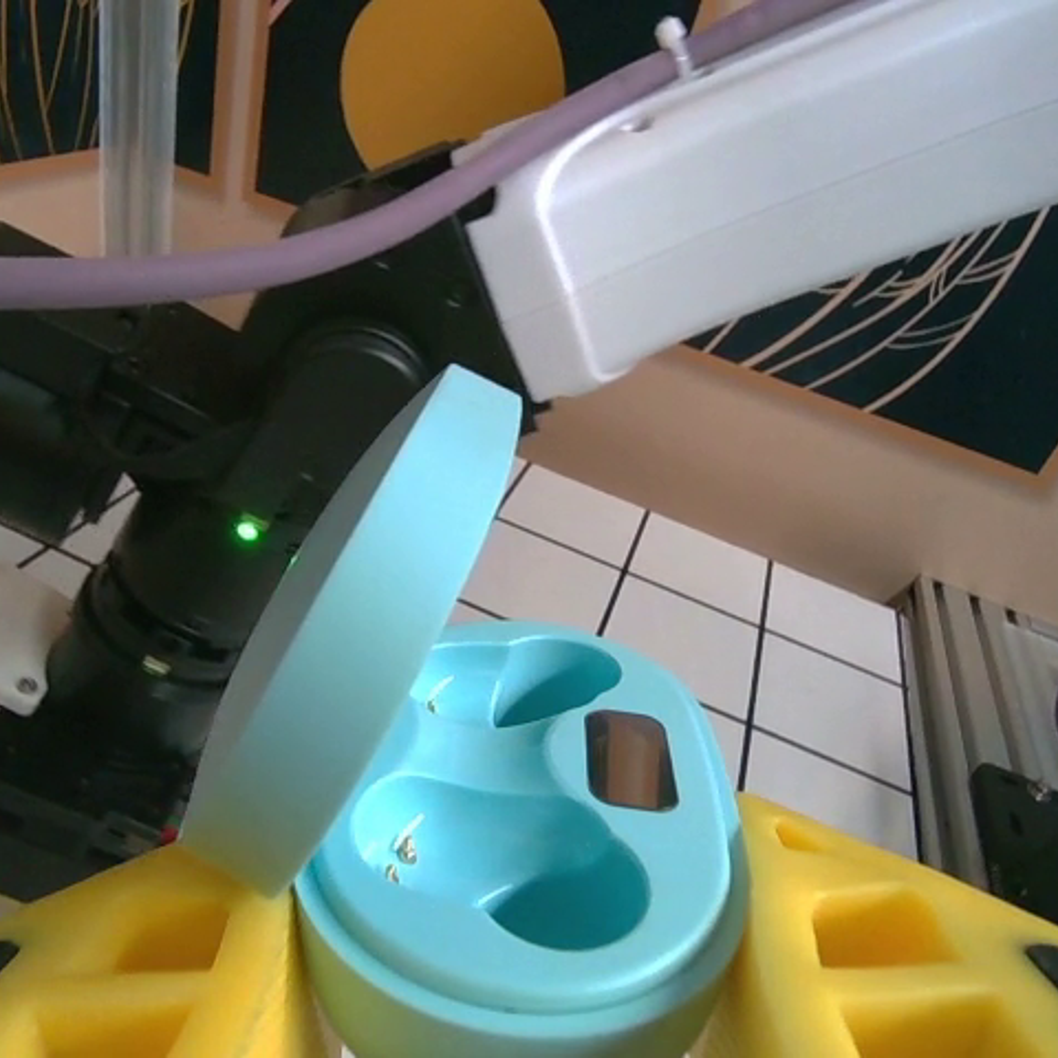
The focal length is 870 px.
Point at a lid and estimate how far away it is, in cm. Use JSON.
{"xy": [355, 616], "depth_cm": 6.2}
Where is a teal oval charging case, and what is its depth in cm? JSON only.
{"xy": [492, 810], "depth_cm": 7.9}
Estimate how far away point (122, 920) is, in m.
0.066
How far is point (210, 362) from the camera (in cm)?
22.9
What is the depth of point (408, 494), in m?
0.066
